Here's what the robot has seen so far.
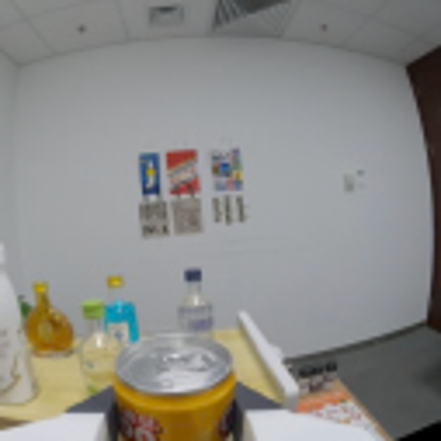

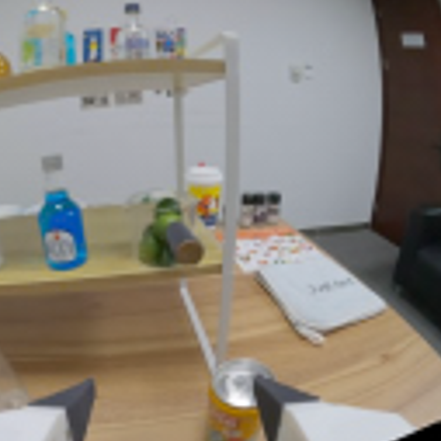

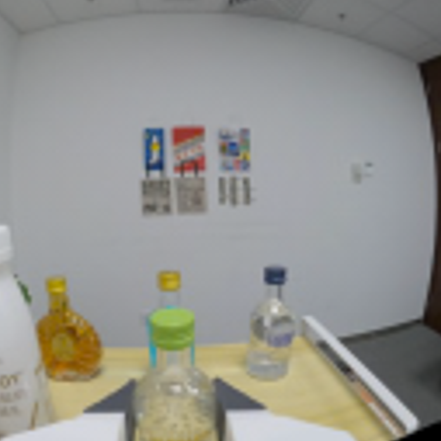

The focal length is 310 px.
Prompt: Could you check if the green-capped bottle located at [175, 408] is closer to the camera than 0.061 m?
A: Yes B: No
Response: B

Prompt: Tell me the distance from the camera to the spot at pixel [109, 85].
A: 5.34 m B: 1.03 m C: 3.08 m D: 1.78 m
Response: D

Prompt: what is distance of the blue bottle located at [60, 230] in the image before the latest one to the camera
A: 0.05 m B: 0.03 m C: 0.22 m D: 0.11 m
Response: C

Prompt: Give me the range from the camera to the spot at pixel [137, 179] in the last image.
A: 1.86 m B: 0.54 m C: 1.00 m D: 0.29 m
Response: A

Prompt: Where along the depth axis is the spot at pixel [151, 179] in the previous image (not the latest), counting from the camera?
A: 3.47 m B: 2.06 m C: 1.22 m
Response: B

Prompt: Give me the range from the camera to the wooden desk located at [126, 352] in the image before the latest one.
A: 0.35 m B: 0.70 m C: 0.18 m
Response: A

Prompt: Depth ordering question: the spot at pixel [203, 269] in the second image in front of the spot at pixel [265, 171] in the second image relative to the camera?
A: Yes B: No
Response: A

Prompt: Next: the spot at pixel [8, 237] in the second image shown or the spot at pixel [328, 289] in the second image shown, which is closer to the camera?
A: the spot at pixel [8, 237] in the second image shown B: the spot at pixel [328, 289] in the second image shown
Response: A

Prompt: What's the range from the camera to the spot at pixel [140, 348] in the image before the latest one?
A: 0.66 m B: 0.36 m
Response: B

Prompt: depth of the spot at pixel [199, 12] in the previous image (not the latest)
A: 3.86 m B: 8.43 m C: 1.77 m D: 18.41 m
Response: C

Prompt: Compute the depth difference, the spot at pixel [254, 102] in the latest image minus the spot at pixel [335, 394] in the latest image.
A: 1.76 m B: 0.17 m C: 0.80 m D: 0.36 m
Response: A

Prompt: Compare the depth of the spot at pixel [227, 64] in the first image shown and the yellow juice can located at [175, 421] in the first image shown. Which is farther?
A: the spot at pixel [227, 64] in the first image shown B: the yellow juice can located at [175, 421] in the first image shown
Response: A

